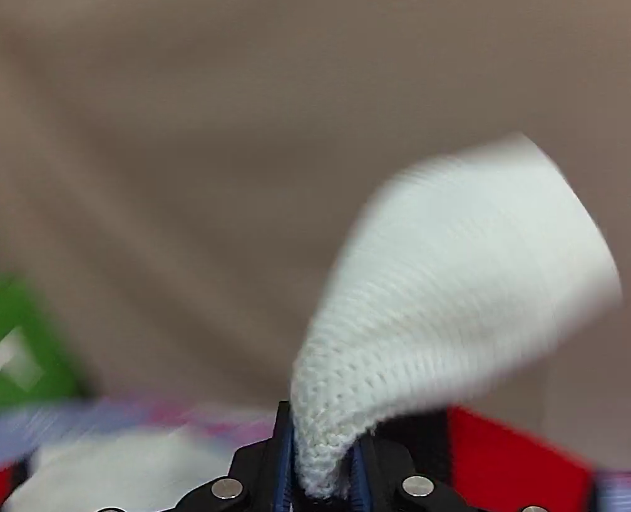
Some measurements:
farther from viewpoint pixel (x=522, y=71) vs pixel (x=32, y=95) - pixel (x=32, y=95)
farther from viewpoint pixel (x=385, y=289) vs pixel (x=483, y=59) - pixel (x=483, y=59)
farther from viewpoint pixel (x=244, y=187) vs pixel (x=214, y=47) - pixel (x=244, y=187)
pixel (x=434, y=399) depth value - 10 centimetres
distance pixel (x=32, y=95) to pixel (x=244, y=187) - 29 centimetres
